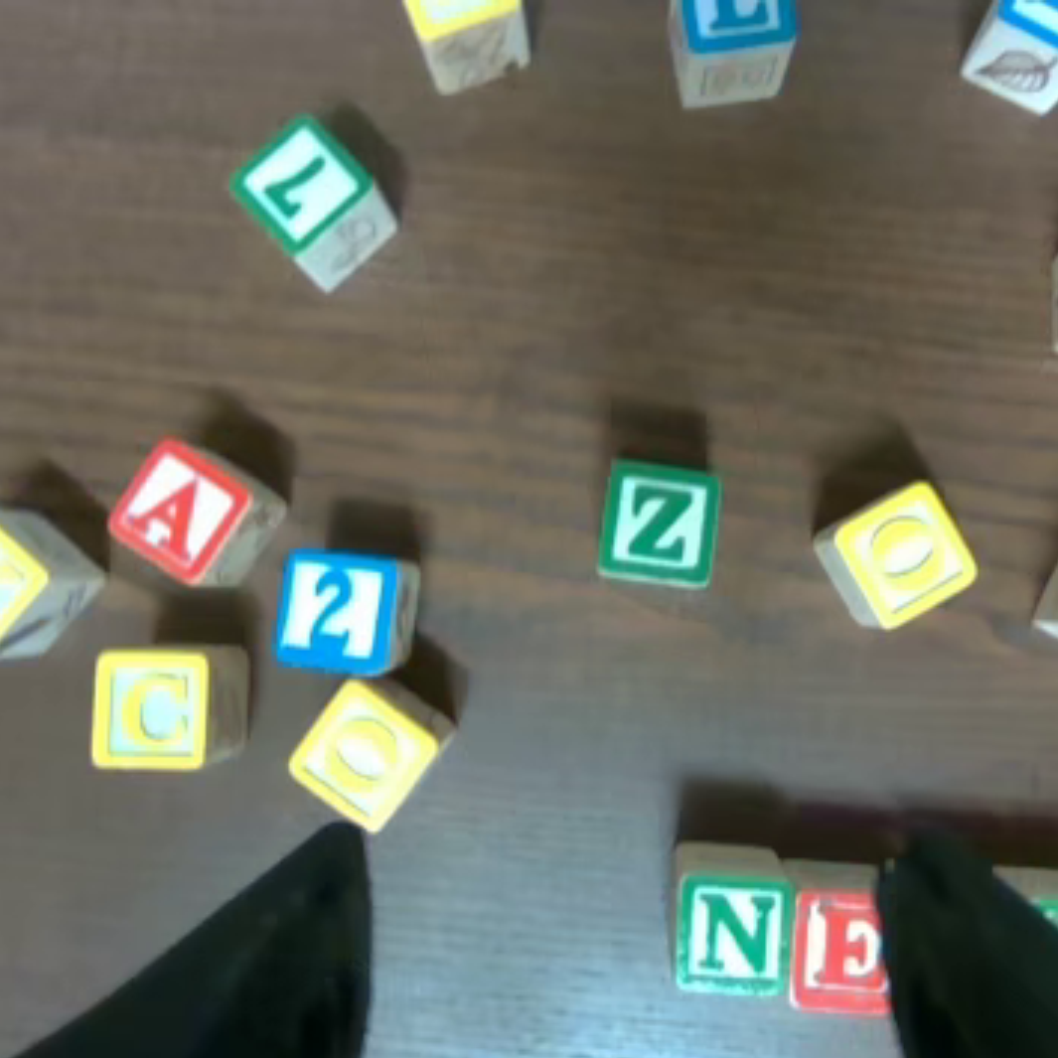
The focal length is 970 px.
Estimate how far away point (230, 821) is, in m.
0.280
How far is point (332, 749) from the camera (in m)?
0.250
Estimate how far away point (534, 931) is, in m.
0.278
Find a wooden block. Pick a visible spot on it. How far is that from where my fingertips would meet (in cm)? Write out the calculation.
Where the fingertips would meet: at (608, 880), depth ~ 9.5 cm
Wooden block: at (308, 195), depth ~ 25.9 cm
Ahead = object depth - fingertip depth = 25.9 - 9.5 = 16.4 cm
Right of the fingertips ~ -8.2 cm
Down from the fingertips ~ -12.6 cm
Total distance = sqrt(ahead**2 + right**2 + down**2) = sqrt(16.4**2 + (-8.2)**2 + (-12.6)**2) = 22.2 cm
